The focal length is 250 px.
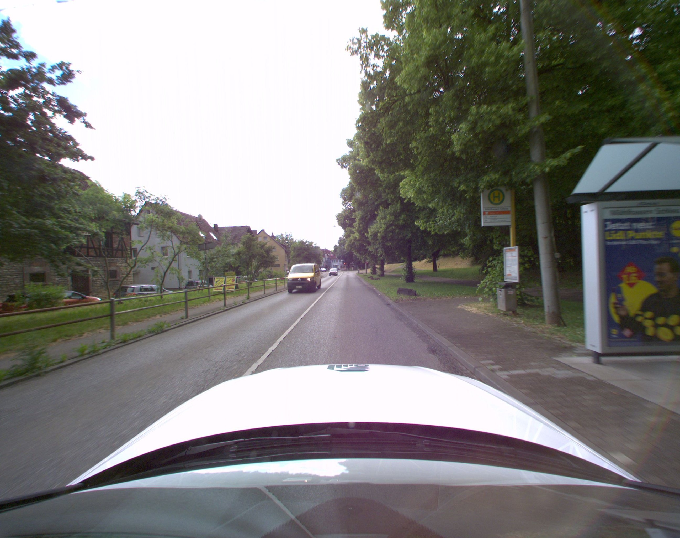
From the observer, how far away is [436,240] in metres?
18.6

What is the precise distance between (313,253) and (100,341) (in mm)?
45108

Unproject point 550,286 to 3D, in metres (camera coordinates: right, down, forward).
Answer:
(4.35, 0.41, 5.39)

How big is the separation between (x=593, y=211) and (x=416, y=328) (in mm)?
4074

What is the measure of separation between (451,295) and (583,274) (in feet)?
25.7

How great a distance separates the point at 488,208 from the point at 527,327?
3.01m

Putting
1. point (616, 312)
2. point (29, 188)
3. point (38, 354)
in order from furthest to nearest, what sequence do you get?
point (29, 188)
point (38, 354)
point (616, 312)

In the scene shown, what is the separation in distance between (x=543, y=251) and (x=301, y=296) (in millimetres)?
11144

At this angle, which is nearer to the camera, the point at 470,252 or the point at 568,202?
the point at 568,202

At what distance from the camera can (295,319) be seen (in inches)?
309

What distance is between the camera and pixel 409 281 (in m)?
20.0

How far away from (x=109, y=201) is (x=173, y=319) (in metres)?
6.26

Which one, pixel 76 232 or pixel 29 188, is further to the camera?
pixel 76 232

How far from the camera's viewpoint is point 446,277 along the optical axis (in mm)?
26448

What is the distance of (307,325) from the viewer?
691cm

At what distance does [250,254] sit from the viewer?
21117 mm

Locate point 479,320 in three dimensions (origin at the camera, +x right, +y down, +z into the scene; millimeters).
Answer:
(3473, 1336, 6558)

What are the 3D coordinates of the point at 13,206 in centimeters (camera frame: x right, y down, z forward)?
(-875, -160, 672)

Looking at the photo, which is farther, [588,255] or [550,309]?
[550,309]

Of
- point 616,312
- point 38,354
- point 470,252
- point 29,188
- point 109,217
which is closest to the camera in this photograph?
point 616,312

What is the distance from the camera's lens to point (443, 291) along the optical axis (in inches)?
496

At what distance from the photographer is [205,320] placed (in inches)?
325

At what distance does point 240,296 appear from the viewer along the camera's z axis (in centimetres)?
1478
